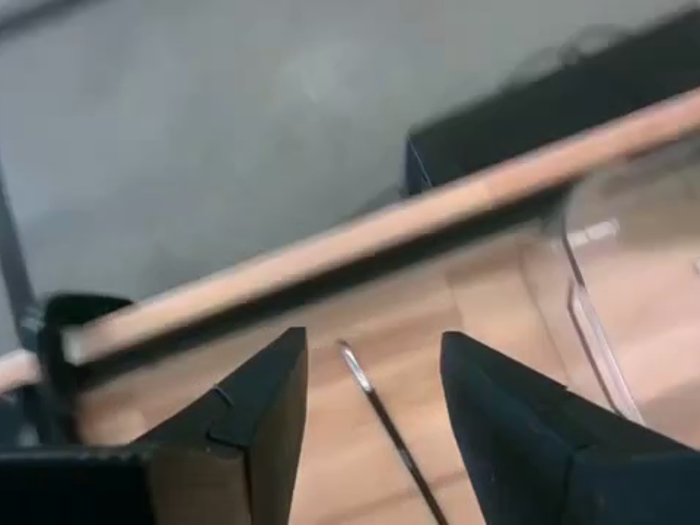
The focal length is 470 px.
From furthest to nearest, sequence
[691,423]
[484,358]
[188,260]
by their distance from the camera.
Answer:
[188,260], [691,423], [484,358]

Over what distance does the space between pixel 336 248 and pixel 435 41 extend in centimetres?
109.4

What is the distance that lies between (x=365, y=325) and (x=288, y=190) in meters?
0.93

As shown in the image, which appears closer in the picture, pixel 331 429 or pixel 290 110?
pixel 331 429

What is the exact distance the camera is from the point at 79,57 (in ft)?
4.21

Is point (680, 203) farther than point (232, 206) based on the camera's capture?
No

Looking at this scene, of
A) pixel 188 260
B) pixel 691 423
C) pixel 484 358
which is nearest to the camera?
pixel 484 358

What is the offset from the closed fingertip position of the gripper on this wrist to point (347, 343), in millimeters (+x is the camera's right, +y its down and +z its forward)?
(-8, 34, 207)

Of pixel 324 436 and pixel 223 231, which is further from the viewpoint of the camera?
pixel 223 231

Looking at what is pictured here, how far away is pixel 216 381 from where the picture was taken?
31.9 centimetres

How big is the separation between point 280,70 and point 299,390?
4.196 ft

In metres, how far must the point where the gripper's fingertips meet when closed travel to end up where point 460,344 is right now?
0.02

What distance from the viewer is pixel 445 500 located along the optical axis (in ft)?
0.99

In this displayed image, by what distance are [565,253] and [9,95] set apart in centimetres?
154.1

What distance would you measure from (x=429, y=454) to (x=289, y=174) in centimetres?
99.2

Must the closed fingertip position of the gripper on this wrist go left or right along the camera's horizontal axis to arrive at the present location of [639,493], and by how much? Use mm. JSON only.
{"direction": "right", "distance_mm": 23}

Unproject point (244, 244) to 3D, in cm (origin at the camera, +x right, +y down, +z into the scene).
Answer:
(-27.1, -4.6, 119.8)

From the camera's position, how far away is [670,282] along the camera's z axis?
309mm

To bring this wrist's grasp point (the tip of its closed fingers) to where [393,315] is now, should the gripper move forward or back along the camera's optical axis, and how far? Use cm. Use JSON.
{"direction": "forward", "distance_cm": 20.8}

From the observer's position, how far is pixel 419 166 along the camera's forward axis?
2.268ft

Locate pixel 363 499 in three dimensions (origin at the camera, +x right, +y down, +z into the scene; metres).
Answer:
(0.009, 0.153, 0.304)

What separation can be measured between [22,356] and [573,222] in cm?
37.3

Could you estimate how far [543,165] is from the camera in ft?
1.03

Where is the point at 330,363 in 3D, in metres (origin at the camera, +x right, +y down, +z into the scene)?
(-0.014, 0.068, 0.316)

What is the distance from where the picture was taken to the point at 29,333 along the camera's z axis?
29.1 centimetres

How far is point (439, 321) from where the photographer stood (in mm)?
315

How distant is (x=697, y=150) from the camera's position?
0.31 m
